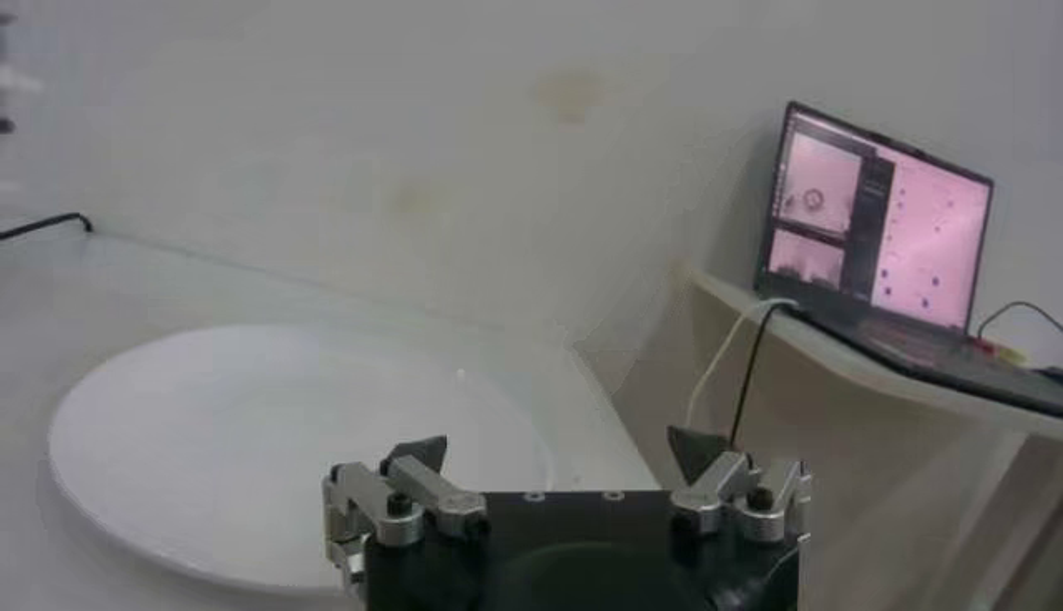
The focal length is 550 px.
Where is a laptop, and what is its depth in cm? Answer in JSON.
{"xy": [876, 211], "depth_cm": 75.6}
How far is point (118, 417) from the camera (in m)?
0.332
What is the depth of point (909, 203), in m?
0.772
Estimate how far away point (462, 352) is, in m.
0.644
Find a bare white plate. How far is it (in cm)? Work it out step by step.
Position in the image: (205, 429)
Edge pixels: (49, 447), (552, 472)
Size in the image = √((552 - 49)² + (472 - 447)²) = 504 px
Actual size ≈ 30.4 cm
Depth = focal length × actual size / size in the image = 550 × 30.4 / 504 = 33.2 cm
